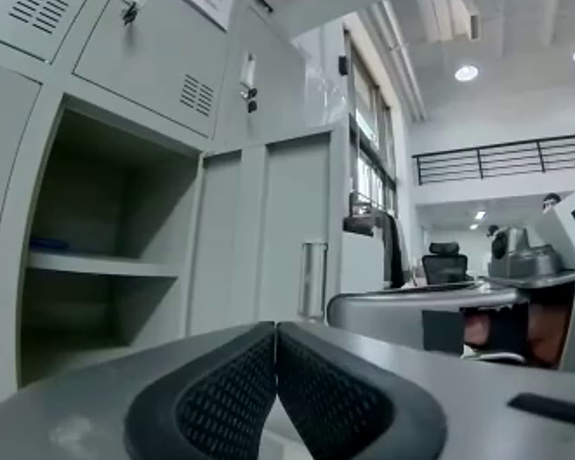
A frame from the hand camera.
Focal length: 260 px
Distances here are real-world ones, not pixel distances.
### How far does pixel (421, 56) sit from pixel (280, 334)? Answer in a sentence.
The distance from pixel (280, 334) to pixel (421, 56) is 6.04 m.

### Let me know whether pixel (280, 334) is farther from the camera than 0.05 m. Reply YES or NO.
YES

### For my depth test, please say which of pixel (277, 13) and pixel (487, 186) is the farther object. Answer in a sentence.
In this photo, of pixel (277, 13) and pixel (487, 186), the more distant one is pixel (487, 186).

